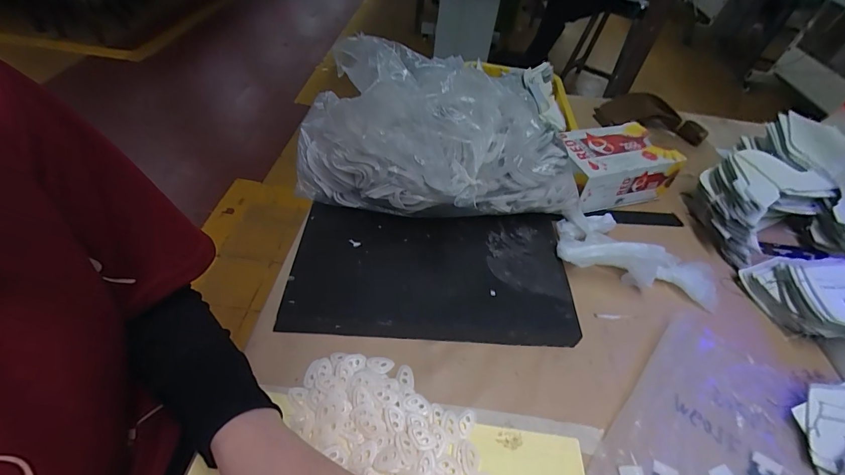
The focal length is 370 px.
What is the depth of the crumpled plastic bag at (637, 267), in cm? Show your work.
Edge pixels: (557, 226), (714, 283)
True size: about 20.7 cm
Size in pixels = sqrt((714 - 557)^2 + (283 - 226)^2) = 167 px
Depth = focal length * true size / size in pixels = 370 * 20.7 / 167 = 45.9 cm
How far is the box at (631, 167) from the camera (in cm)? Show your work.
Edge pixels: (575, 178), (685, 156)
True size: about 16.2 cm
Size in pixels = sqrt((685 - 575)^2 + (178 - 156)^2) = 112 px
Depth = focal length * true size / size in pixels = 370 * 16.2 / 112 = 53.5 cm
